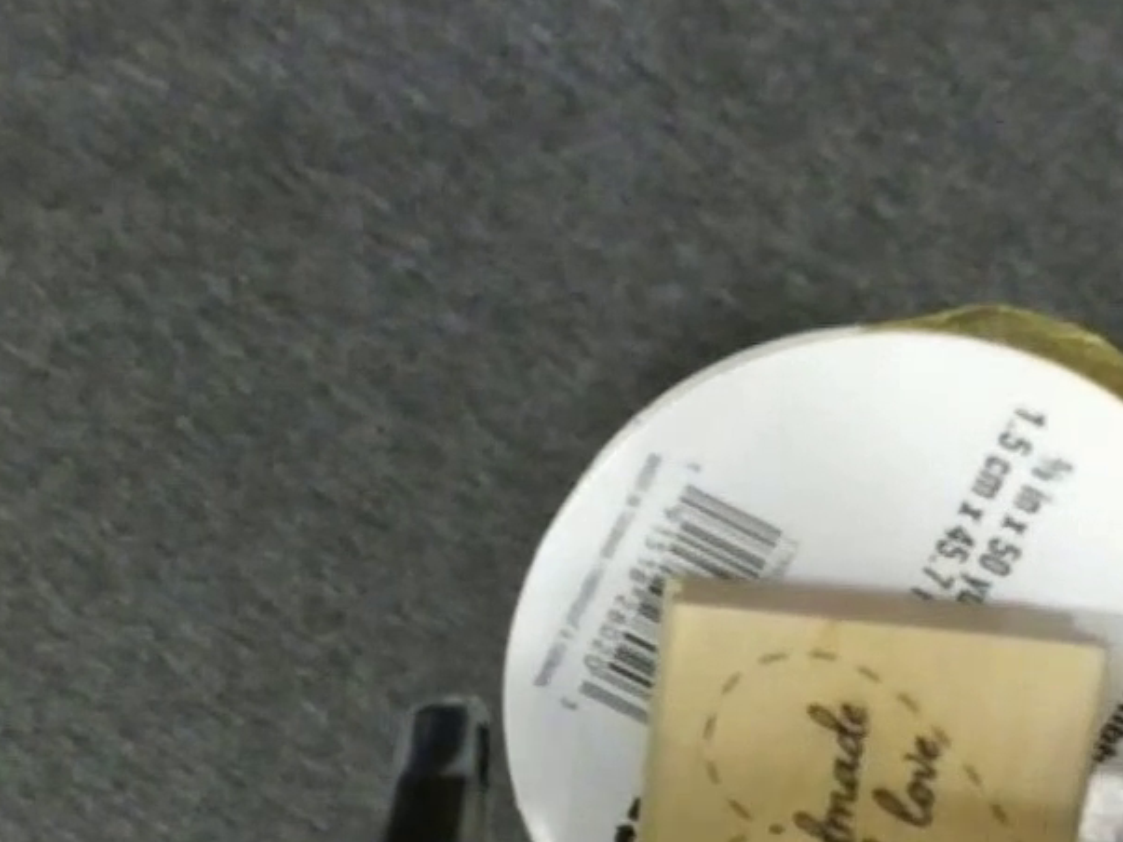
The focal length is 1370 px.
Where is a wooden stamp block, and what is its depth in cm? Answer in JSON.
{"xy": [870, 719], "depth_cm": 15.8}
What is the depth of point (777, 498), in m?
0.174
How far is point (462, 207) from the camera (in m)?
0.189
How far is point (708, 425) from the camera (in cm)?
17.2
